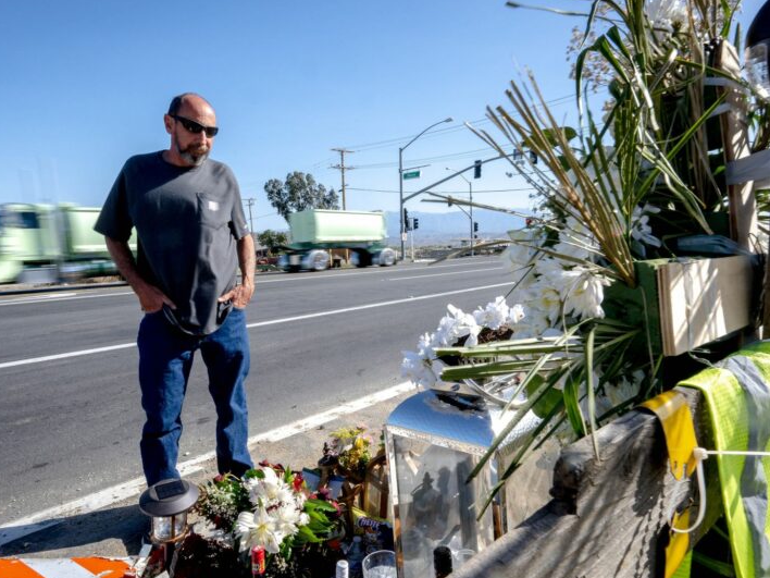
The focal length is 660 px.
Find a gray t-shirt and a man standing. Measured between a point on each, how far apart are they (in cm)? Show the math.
Gray t-shirt: pixel (181, 230), depth ≈ 279.0 cm
Man standing: pixel (184, 283), depth ≈ 278.0 cm
Offset in the image plane ≈ 22.8 cm
Depth offset = 279.0 - 278.0 = 1.0 cm
Total distance = √(offset in the image plane² + depth offset²) = √(22.8² + 1.0²) = 22.8 cm
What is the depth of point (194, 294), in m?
2.796
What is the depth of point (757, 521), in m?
1.179
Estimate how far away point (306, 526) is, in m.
2.320
